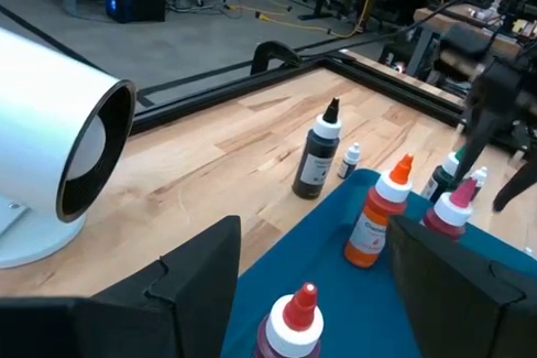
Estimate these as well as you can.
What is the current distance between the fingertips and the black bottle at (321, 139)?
I'd put it at 263 mm.
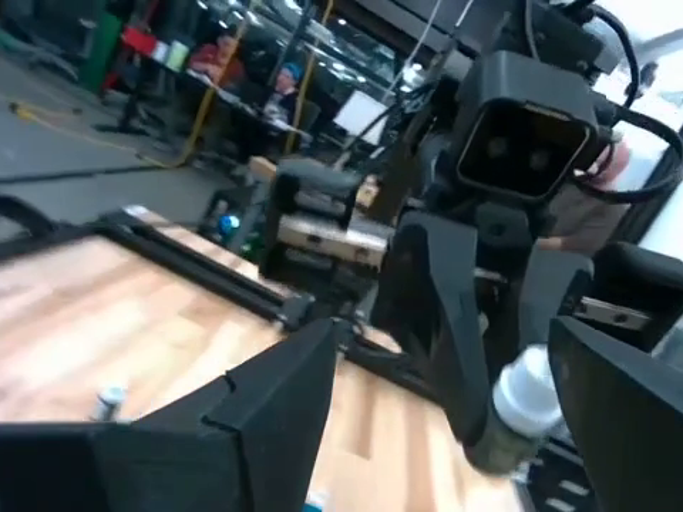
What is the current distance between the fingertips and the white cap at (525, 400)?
I'd put it at 30 mm.
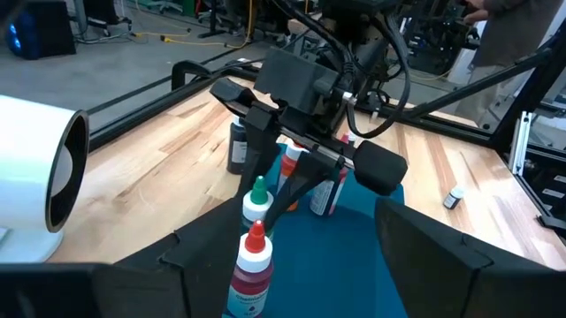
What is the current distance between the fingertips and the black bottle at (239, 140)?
I'd put it at 312 mm.
